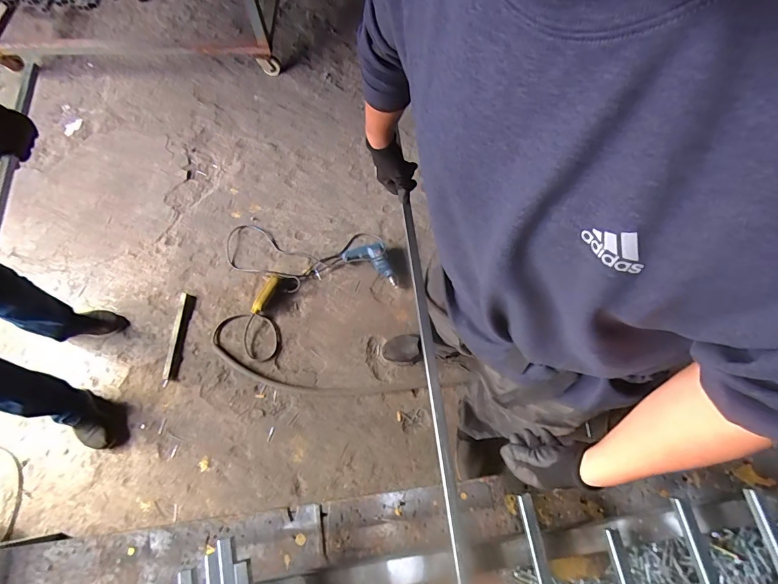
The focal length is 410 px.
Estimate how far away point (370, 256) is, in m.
1.61
